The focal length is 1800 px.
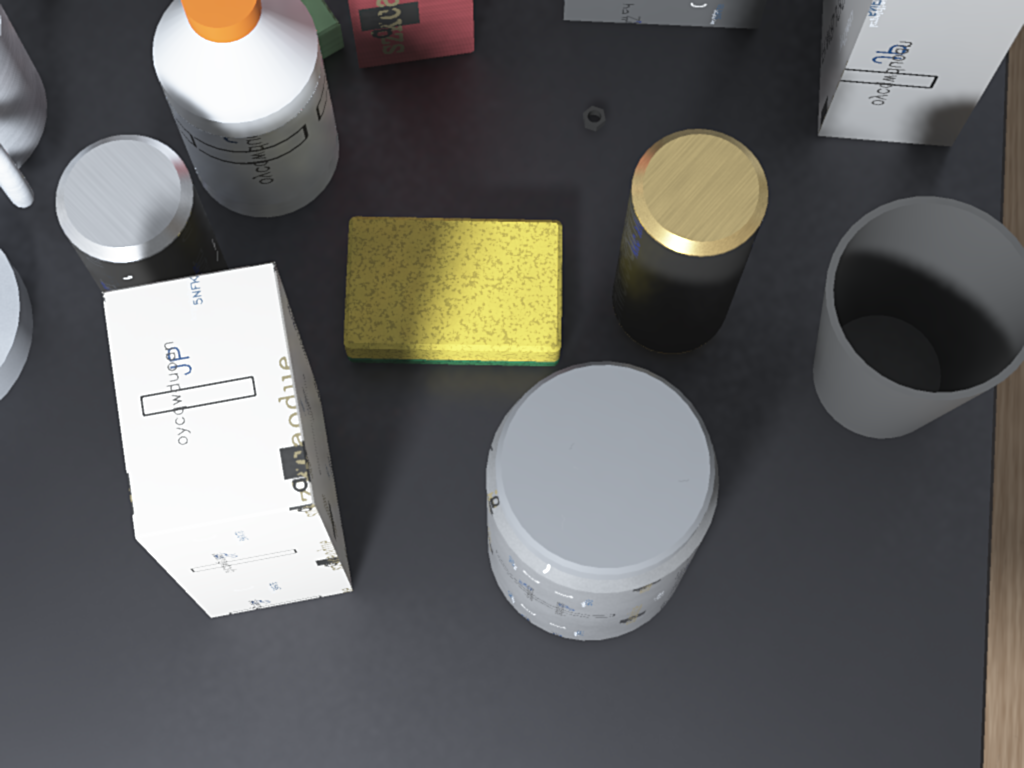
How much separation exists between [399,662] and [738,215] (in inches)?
9.62

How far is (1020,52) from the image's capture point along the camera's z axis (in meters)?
1.57

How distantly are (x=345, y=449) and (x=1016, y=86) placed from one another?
95.4cm

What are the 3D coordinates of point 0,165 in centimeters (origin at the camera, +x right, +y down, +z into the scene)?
(-21.9, -9.3, 77.0)

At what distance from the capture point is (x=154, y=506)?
2.040 ft

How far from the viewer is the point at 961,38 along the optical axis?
0.75m

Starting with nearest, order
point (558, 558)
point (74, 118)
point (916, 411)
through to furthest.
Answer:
point (558, 558)
point (916, 411)
point (74, 118)

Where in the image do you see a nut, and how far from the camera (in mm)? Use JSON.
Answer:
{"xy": [594, 112], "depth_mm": 849}

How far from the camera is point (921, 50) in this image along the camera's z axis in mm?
760

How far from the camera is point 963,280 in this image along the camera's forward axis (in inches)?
30.09

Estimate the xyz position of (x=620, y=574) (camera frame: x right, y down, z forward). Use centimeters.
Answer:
(3.9, 6.8, 64.7)

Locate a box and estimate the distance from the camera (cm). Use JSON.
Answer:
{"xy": [226, 440], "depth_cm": 62.9}

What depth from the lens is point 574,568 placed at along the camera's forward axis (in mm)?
647

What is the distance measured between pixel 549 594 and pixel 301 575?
108 mm

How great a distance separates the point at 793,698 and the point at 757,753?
28mm

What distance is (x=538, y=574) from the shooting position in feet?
2.19

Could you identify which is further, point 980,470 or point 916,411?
point 980,470

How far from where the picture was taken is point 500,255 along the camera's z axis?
805mm
